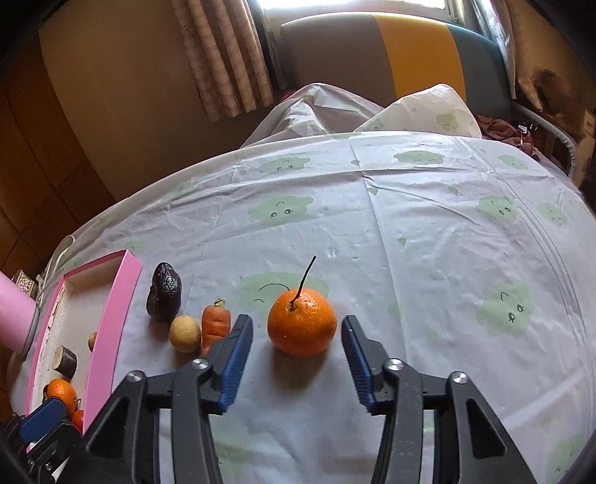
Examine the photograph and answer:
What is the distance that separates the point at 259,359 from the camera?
138mm

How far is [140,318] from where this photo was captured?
0.589ft

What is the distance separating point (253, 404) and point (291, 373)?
0.031 metres

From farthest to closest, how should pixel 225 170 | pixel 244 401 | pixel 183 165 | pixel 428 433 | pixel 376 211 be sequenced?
1. pixel 183 165
2. pixel 225 170
3. pixel 376 211
4. pixel 244 401
5. pixel 428 433

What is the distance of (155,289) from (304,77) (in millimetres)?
878

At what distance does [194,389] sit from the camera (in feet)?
0.202

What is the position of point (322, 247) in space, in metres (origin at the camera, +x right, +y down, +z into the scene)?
(0.021, -0.011, 0.186)

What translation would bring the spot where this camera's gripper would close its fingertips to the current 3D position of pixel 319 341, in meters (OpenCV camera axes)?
(0.011, 0.007, -0.011)

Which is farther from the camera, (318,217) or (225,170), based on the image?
(225,170)

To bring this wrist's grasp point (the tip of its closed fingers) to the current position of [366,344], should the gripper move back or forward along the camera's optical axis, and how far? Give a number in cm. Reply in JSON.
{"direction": "back", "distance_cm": 3.9}

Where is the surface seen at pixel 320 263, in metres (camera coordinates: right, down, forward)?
(0.019, 0.003, 0.177)

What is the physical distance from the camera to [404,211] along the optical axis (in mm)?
192

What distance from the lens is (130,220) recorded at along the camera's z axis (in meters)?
0.298

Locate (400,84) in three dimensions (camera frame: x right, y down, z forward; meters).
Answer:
(0.413, -0.695, 0.635)

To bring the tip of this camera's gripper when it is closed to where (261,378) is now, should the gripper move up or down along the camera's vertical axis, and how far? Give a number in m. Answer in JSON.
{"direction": "down", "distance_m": 0.038}

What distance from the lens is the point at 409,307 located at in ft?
0.448

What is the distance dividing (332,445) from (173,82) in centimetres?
135.9

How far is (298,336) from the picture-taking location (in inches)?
4.59

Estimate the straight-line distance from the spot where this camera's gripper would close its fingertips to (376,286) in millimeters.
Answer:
62

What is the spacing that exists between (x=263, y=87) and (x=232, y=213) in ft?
2.639

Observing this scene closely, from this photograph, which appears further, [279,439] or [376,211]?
[376,211]

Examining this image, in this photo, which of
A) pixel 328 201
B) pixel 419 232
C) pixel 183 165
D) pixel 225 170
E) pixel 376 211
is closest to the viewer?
pixel 419 232

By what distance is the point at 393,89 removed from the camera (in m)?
0.659

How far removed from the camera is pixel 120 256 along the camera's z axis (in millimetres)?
211

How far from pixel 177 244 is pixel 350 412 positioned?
0.234 metres

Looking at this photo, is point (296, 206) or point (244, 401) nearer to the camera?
point (244, 401)

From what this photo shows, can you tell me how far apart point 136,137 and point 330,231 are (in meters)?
1.447
